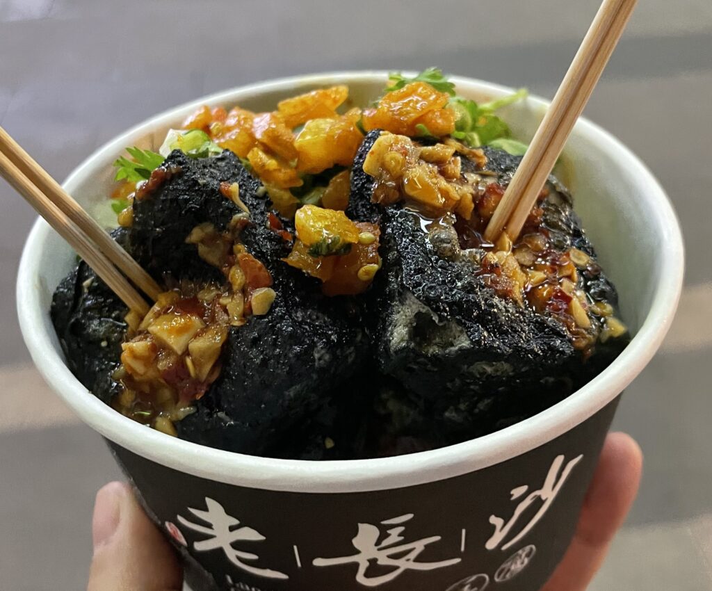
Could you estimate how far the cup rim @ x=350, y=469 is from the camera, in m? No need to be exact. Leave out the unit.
0.17

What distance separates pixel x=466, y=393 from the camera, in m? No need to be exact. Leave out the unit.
0.19

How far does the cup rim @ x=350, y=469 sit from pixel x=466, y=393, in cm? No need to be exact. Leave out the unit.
3

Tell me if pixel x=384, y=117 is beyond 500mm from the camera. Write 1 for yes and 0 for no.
0

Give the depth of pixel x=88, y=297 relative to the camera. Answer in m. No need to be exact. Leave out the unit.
0.21

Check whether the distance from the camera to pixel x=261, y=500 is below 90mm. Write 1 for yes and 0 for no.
0

